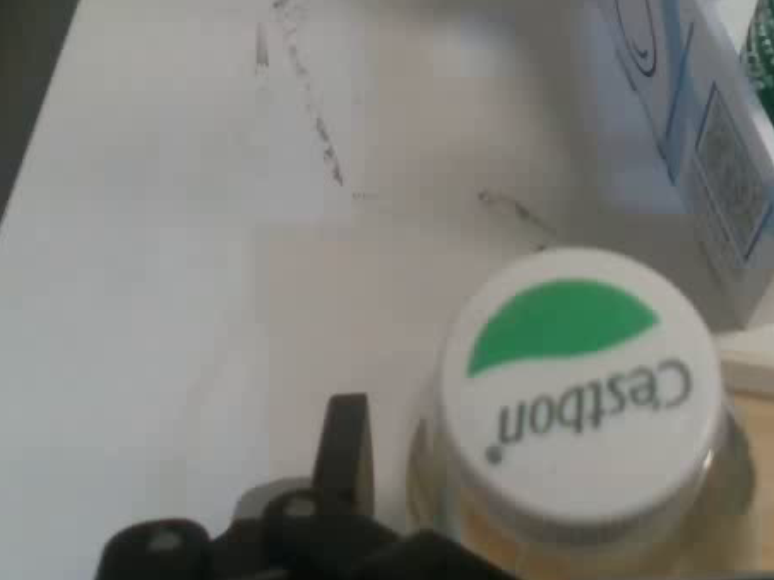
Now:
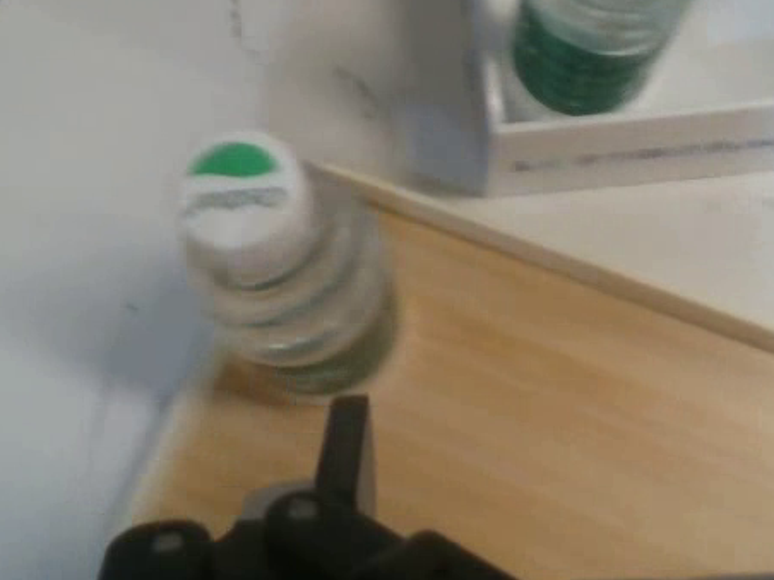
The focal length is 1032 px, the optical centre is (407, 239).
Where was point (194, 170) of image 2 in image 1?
[478, 358]
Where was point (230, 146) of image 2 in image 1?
[538, 292]
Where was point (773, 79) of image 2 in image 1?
out of view
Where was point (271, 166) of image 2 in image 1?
[647, 318]
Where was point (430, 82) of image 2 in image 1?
[613, 187]
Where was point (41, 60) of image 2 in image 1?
[79, 265]
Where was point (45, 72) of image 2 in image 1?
[86, 280]
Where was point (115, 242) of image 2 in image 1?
[222, 498]
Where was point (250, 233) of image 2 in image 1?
[642, 476]
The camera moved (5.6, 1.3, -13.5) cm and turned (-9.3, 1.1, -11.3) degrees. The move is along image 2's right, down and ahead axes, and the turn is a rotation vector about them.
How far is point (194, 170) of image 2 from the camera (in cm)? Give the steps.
In image 1: (478, 358)
Lens distortion: small
Without the rotation = (478, 358) rotated by (9.3, -1.1, 11.3) degrees = (450, 201)
Shift in x = 450 - 194 = 256 px
Pixels from centre = 450 - 407 = 43 px
Depth = (focal length * move right - pixels from centre * move ahead) / shift = (1032 * 5.6 - 43 * (-13.5)) / 256 = (5779.2 - (-580.5)) / 256 = 6359.7 / 256 = 24.8 cm
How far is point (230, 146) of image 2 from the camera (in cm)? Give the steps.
In image 1: (538, 292)
Lens distortion: small
Without the rotation = (538, 292) rotated by (9.3, -1.1, 11.3) degrees = (522, 148)
Shift in x = 522 - 230 = 292 px
Pixels from centre = 522 - 407 = 115 px
Depth = (focal length * move right - pixels from centre * move ahead) / shift = (1032 * 5.6 - 115 * (-13.5)) / 292 = (5779.2 - (-1552.5)) / 292 = 7331.7 / 292 = 25.1 cm
